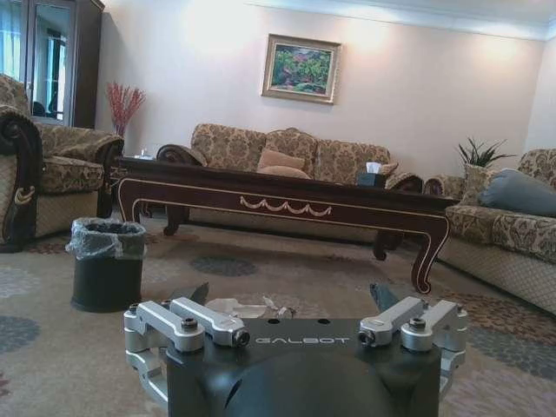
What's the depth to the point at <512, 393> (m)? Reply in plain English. It's 0.93 m away.
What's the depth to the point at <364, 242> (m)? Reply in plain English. It's 2.98 m away.
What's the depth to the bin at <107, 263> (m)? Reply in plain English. It's 1.10 m away.
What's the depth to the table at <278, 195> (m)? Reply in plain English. It's 1.71 m away.
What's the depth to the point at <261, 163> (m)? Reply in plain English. It's 3.43 m away.
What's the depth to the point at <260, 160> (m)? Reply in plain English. It's 3.47 m away.
